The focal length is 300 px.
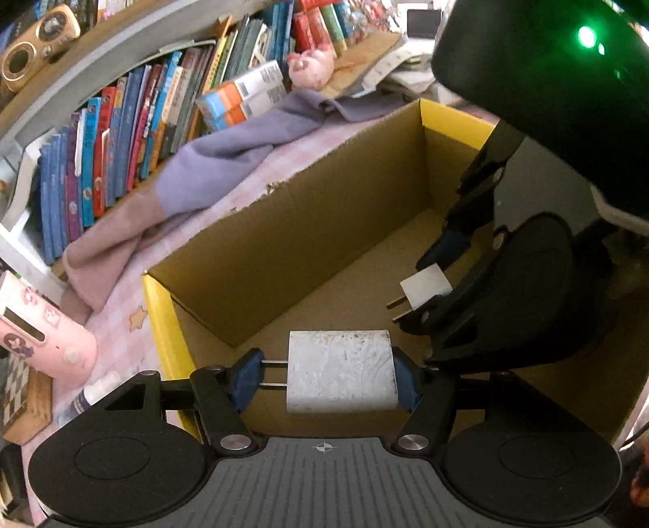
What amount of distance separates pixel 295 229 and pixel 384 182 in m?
0.08

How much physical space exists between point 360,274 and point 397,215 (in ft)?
0.21

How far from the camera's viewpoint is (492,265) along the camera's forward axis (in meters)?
0.10

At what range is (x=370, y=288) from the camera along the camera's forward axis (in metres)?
0.26

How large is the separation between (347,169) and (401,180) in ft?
0.21

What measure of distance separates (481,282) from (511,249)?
0.78 inches

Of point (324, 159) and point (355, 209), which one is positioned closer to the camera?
point (324, 159)

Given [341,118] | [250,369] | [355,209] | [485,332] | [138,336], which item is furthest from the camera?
[341,118]

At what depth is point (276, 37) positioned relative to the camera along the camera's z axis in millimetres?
429

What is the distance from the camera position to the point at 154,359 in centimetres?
27.7

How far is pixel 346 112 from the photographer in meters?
0.43

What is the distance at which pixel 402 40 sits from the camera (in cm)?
37.7

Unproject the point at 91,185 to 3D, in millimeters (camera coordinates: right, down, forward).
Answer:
(-416, -168, 398)

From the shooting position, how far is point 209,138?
15.76 inches

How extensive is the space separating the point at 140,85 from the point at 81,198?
224 mm

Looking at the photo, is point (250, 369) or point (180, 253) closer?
point (250, 369)

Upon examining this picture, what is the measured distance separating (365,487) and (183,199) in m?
0.41

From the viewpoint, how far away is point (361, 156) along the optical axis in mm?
201

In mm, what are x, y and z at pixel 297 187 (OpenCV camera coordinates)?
(-19, -60, 189)

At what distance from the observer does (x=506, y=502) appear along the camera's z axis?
37mm

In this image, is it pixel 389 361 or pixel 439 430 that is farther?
pixel 389 361

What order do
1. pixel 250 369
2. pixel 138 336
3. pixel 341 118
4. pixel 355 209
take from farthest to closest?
pixel 341 118 → pixel 138 336 → pixel 355 209 → pixel 250 369

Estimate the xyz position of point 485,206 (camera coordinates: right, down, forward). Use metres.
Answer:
(0.087, -0.040, 0.146)
